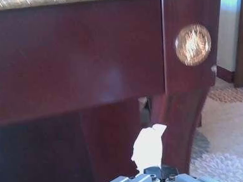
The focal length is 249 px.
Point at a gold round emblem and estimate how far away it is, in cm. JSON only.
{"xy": [194, 44], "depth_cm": 27.6}
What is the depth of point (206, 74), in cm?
30.2
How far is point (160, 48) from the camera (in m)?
0.270
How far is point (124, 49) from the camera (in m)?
0.257
